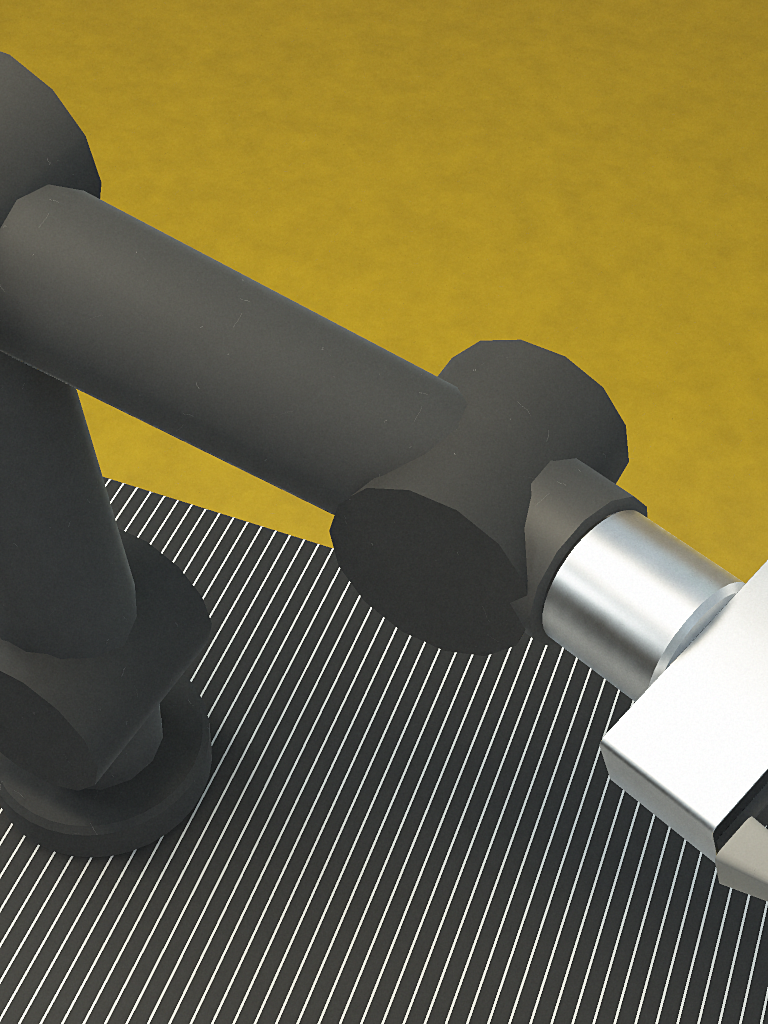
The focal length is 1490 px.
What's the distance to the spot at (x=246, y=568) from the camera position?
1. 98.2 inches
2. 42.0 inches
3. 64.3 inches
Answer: 2
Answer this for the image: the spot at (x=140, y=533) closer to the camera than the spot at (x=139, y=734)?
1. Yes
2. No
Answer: 2
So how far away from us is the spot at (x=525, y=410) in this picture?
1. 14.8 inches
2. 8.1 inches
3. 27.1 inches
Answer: 3
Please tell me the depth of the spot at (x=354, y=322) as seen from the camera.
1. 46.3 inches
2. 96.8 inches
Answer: 2
